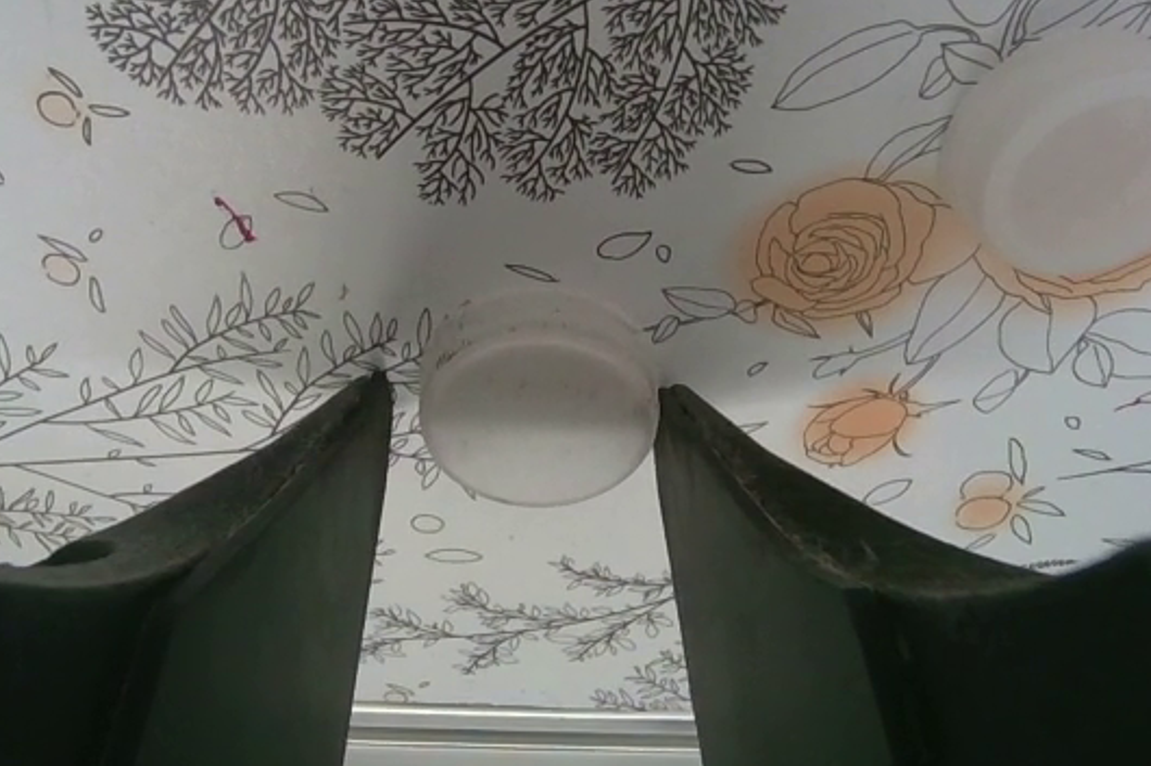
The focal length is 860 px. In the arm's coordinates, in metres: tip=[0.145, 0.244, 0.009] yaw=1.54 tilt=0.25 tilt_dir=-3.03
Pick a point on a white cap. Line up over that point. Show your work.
White cap: at (537, 396)
Spot straight below the gripper: (519, 397)
Gap right in the picture ≈ 0.004 m
Gap up in the picture ≈ 0.010 m
Picture right, in the arm's axes = (cos(yaw), sin(yaw)) = (cos(1.54), sin(1.54)) = (0.031, 1.000)
Picture up, in the arm's axes = (-sin(yaw), cos(yaw)) = (-1.000, 0.031)
Move = gap right × picture right + gap up × picture up = 0.004 × (0.031, 1.000) + 0.010 × (-1.000, 0.031) = (-0.010, 0.004) m
New position = tip + move = (0.145, 0.244) + (-0.010, 0.004) = (0.135, 0.248) m
Length of the move = √((-0.010)² + 0.004²) = 0.011 m
Lined up before moving (within 0.02 m)? 0.011 < 0.02, so yes
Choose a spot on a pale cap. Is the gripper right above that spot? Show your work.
Pale cap: at (1102, 161)
Spot straight below the gripper: (519, 397)
Gap right in the picture ≈ 0.076 m
Gap up in the picture ≈ 0.052 m
Picture right, in the arm's axes = (cos(yaw), sin(yaw)) = (cos(1.54), sin(1.54)) = (0.031, 1.000)
Picture up, in the arm's axes = (-sin(yaw), cos(yaw)) = (-1.000, 0.031)
Move = gap right × picture right + gap up × picture up = 0.076 × (0.031, 1.000) + 0.052 × (-1.000, 0.031) = (-0.050, 0.078) m
New position = tip + move = (0.145, 0.244) + (-0.050, 0.078) = (0.095, 0.322) m
Length of the move = √((-0.050)² + 0.078²) = 0.093 m
Lined up (within 0.02 m)? 0.093 ≥ 0.02, so no
